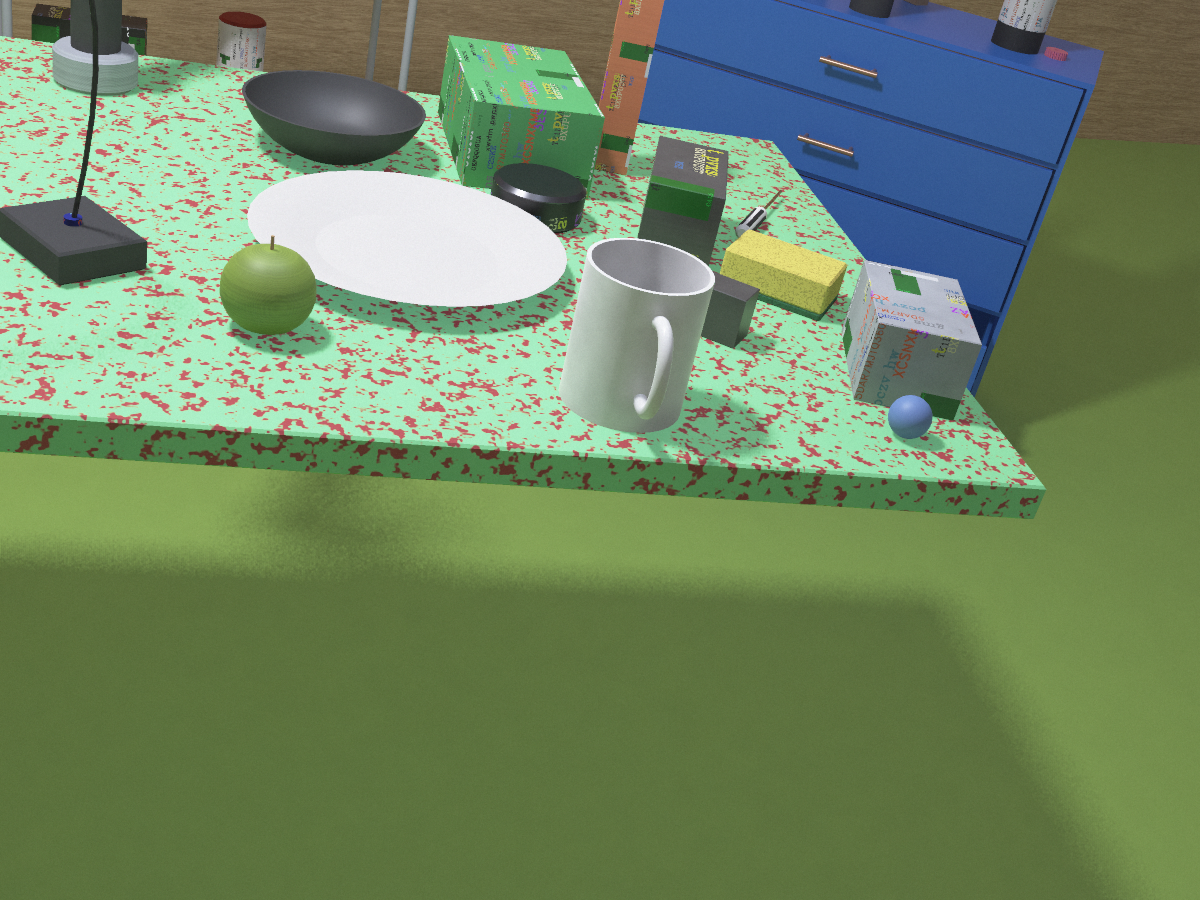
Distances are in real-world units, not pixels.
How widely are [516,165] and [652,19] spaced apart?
20.5 cm

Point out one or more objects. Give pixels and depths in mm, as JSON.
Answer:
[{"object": "plate", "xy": [409, 238], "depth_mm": 1159}, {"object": "bowl", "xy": [332, 112], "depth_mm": 1346}]

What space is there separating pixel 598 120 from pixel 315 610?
0.95 metres

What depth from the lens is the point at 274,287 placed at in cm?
94.2

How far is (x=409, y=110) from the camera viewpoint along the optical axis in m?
1.33

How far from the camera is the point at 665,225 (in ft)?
3.97

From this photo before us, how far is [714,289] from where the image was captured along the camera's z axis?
1.10 m

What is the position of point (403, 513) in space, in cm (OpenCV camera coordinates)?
(-31.3, 10.1, 221.3)

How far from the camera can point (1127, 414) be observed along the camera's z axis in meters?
3.08

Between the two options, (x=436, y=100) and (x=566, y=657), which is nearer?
(x=436, y=100)

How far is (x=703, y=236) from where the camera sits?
1.21m

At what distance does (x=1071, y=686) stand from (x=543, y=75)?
53.29 inches

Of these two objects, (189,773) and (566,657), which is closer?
(189,773)

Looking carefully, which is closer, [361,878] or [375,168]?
[375,168]

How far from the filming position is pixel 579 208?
1.24 metres

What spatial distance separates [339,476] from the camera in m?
2.27

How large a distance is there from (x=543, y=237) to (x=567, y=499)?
1193mm

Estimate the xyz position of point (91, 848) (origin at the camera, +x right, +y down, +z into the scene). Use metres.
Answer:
(-0.566, 0.444, 1.548)
